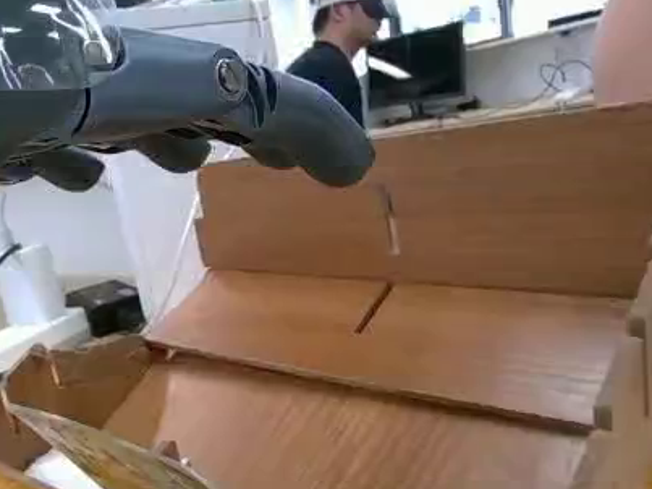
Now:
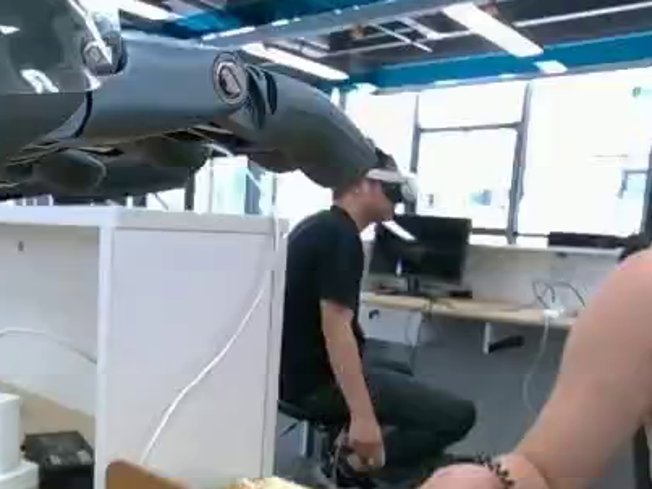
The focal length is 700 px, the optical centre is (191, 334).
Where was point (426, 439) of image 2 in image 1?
hidden
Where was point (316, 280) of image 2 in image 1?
hidden
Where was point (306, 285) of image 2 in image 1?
hidden
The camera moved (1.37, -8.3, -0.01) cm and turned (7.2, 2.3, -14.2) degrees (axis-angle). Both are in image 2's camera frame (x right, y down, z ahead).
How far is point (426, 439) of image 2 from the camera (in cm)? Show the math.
Same point in image 1: hidden, so can't triangulate
Estimated depth ≈ 176.0 cm
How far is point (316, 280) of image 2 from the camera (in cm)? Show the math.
Same point in image 1: hidden, so can't triangulate
Estimated depth ≈ 175.9 cm
